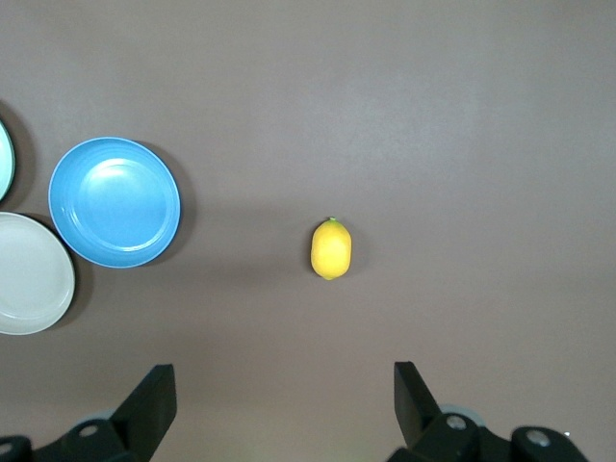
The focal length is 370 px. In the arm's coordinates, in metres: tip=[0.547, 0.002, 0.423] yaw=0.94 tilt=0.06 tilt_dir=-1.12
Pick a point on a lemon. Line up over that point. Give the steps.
Lemon: at (330, 247)
Spot straight below the gripper: (308, 225)
Gap right in the picture ≈ 0.032 m
Gap up in the picture ≈ -0.023 m
Picture right, in the arm's axes = (cos(yaw), sin(yaw)) = (cos(0.94), sin(0.94)) = (0.590, 0.808)
Picture up, in the arm's axes = (-sin(yaw), cos(yaw)) = (-0.808, 0.590)
Move = gap right × picture right + gap up × picture up = 0.032 × (0.590, 0.808) + (-0.023) × (-0.808, 0.590) = (0.037, 0.012) m
New position = tip + move = (0.547, 0.002) + (0.037, 0.012) = (0.584, 0.014) m
Length of the move = √(0.037² + 0.012²) = 0.039 m
Already lined up (within 0.02 m)? 0.039 ≥ 0.02, so no
